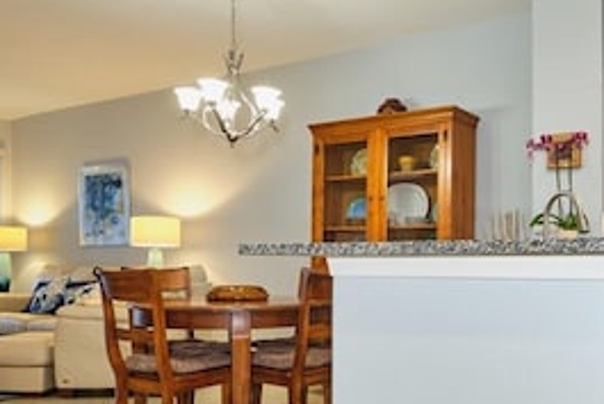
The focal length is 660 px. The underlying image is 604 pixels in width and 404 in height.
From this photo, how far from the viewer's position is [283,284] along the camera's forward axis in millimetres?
5588

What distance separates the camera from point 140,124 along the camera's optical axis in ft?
23.1

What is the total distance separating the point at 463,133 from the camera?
4278 mm

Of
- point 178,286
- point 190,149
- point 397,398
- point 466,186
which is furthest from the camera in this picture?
point 190,149

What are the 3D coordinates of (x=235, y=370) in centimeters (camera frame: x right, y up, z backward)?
(-29, -80, -319)

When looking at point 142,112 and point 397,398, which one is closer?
point 397,398

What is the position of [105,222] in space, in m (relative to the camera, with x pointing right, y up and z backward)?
(-1.94, -0.23, -7.33)

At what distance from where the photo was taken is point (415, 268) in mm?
1618

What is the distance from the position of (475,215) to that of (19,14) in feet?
11.0

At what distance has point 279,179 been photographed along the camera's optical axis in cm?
575

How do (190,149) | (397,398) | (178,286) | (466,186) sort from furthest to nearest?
(190,149)
(466,186)
(178,286)
(397,398)

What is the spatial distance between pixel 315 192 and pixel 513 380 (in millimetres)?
3518

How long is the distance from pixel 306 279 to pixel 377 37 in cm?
244

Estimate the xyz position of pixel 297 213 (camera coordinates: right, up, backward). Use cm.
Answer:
(0, -10, -557)

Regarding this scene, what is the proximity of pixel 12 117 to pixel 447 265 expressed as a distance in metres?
7.84

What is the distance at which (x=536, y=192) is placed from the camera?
3.59m

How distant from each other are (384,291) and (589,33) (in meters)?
2.51

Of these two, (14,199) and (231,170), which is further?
(14,199)

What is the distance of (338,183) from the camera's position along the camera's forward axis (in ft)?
16.0

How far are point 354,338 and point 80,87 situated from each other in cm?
584

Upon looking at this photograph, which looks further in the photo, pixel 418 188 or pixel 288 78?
pixel 288 78

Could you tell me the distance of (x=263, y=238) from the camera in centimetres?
584

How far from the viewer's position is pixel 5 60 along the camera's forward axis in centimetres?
613
